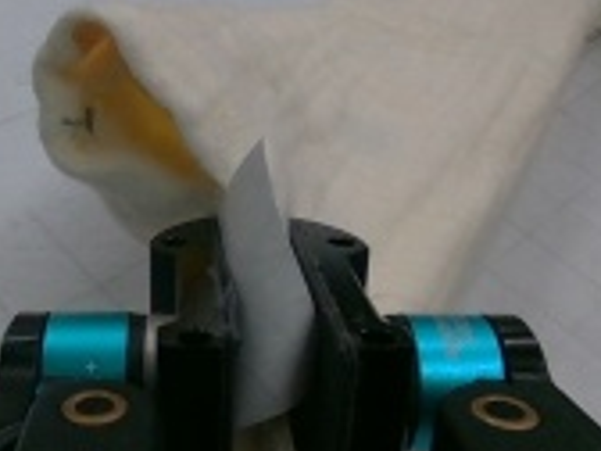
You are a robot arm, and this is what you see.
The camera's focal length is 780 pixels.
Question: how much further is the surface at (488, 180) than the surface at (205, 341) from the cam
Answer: Close to 4.9 inches.

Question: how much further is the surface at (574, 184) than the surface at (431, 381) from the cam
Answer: Close to 5.8 inches.

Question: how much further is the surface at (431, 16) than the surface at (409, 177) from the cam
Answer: Close to 2.3 inches.

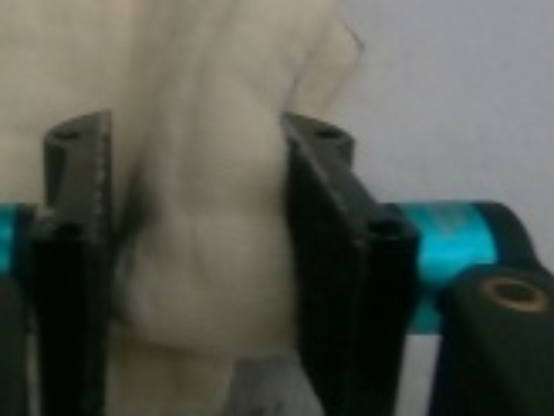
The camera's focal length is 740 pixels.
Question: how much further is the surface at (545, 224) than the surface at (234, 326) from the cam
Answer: Close to 1.4 inches.

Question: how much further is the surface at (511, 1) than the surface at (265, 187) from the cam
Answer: Close to 1.9 inches.

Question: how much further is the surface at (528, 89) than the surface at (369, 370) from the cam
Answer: Close to 2.2 inches.

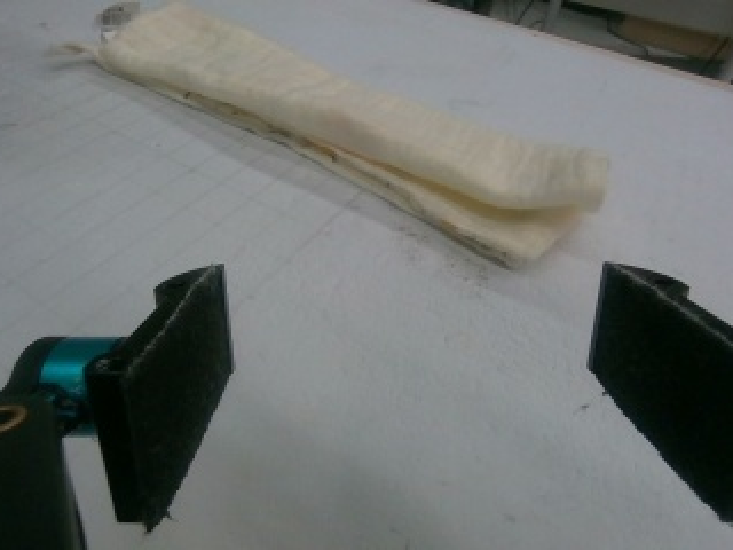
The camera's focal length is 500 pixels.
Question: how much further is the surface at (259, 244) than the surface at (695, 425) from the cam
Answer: Close to 5.5 inches.

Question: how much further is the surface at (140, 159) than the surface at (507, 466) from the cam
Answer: Close to 3.8 inches.

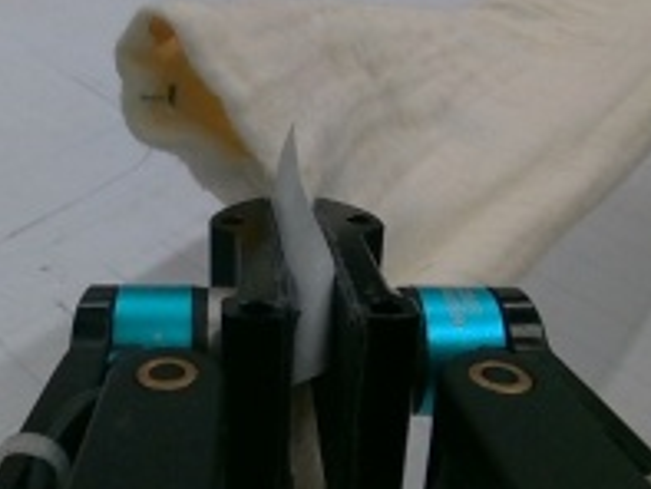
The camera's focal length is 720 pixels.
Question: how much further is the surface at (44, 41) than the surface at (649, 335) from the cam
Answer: Close to 3.0 inches.

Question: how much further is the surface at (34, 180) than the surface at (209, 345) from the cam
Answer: Close to 5.8 inches.

